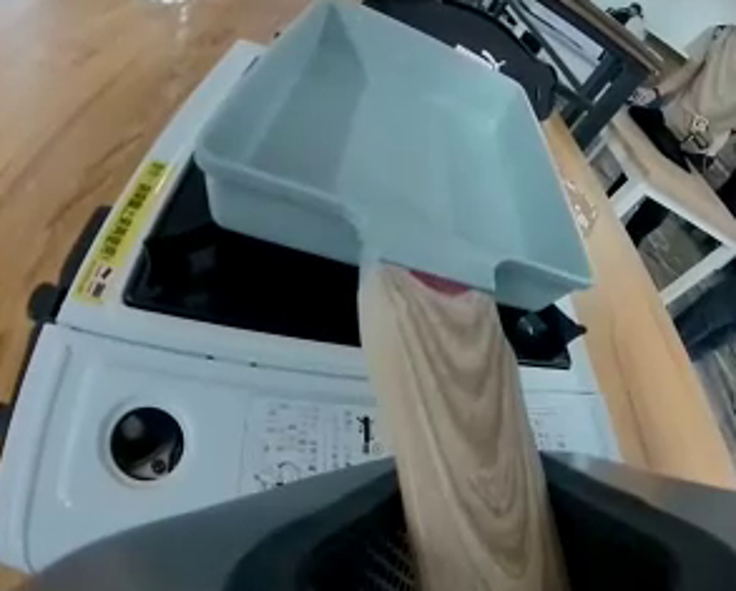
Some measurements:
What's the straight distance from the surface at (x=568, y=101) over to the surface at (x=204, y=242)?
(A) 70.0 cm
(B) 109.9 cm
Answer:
B
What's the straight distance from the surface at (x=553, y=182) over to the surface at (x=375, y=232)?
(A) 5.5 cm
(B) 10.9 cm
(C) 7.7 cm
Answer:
B
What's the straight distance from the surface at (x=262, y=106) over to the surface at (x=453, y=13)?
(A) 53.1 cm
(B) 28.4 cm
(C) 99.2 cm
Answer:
A
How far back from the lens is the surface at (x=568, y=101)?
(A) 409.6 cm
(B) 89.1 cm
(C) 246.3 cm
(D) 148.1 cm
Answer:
B
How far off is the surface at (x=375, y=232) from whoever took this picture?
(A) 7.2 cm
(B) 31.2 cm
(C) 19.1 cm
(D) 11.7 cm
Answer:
D
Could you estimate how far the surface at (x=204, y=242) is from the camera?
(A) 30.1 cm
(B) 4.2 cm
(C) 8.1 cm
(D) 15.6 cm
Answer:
D
